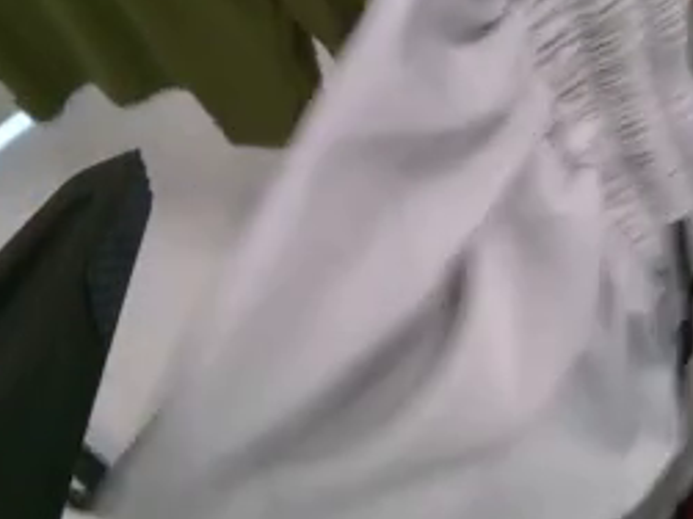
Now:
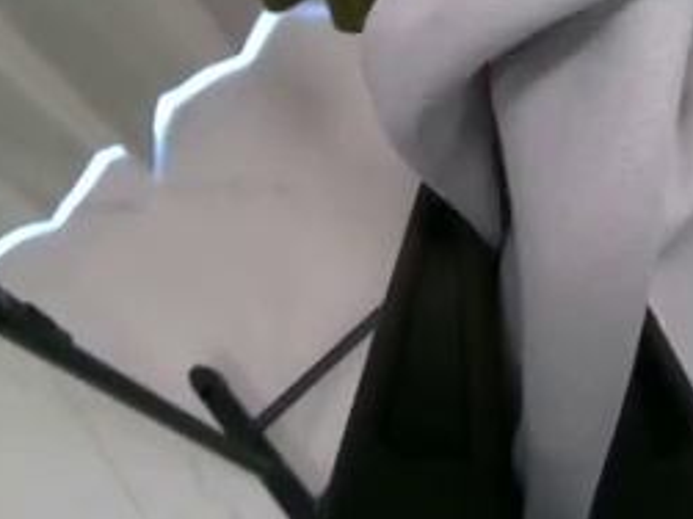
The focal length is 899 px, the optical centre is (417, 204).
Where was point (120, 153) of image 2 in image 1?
out of view
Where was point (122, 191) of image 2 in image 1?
out of view
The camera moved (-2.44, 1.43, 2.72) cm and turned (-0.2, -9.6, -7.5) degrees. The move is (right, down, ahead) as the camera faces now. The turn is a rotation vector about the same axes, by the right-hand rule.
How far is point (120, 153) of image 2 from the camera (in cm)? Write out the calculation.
In image 1: out of view, so can't triangulate
Depth ≈ 152.9 cm
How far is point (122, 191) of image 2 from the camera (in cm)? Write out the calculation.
In image 1: out of view, so can't triangulate
Depth ≈ 150.9 cm
